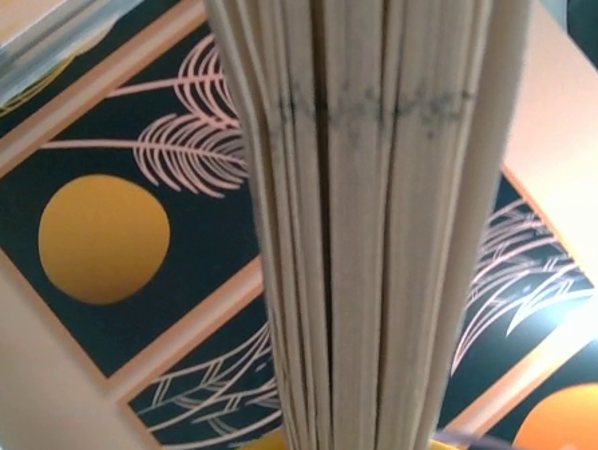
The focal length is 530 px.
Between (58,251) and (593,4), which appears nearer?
(58,251)

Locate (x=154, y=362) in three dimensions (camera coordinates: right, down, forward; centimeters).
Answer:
(-19.7, 18.8, 72.8)

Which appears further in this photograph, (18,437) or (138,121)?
(138,121)

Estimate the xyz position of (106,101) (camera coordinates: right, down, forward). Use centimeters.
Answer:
(-26.8, -17.2, 77.0)

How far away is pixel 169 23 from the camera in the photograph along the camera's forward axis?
0.78 m

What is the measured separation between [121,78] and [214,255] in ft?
0.92

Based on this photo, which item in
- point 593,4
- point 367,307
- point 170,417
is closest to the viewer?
point 367,307

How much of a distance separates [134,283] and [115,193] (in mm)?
127

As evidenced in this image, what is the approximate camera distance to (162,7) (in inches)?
30.79

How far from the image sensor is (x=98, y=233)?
0.75m

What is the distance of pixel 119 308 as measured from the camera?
0.74 metres

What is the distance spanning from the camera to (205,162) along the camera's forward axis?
2.490 ft

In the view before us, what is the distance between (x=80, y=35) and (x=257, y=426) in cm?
59.2

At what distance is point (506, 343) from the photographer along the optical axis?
719mm

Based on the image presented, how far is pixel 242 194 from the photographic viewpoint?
0.75 m

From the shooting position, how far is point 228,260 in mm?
742

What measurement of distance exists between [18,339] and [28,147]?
263mm

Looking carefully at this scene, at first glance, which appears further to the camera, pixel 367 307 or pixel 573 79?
pixel 573 79

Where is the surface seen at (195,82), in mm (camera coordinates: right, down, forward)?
(-144, -200, 772)

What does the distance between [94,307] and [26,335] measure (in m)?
0.10

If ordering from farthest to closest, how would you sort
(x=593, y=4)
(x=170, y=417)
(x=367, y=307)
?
(x=593, y=4)
(x=170, y=417)
(x=367, y=307)

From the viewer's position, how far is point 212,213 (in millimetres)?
751

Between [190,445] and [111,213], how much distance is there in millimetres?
336
